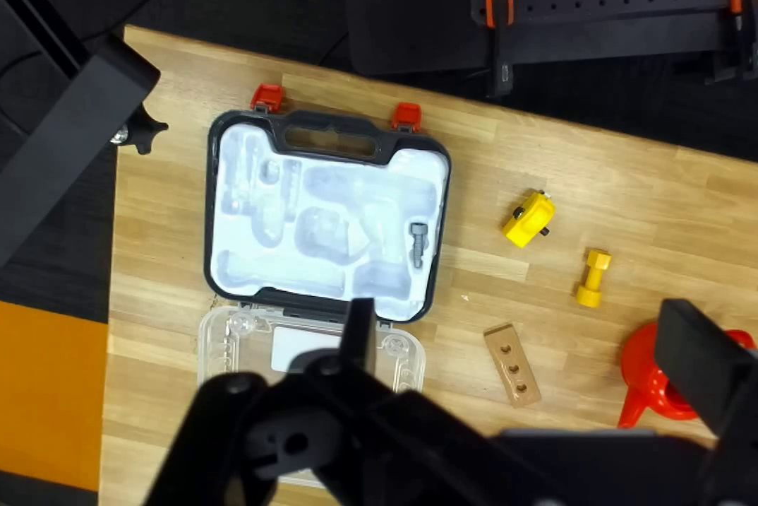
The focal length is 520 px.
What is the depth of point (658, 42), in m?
0.57
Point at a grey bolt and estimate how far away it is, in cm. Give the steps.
Location: (419, 227)
Edges: (418, 223), (418, 268)
Size in the image = 268 - 223 = 45 px
Actual size: about 5.4 cm
Distance = focal length * actual size / size in the image = 520 * 5.4 / 45 = 62.4 cm
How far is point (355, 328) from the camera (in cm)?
13.4
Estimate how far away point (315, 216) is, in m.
0.61
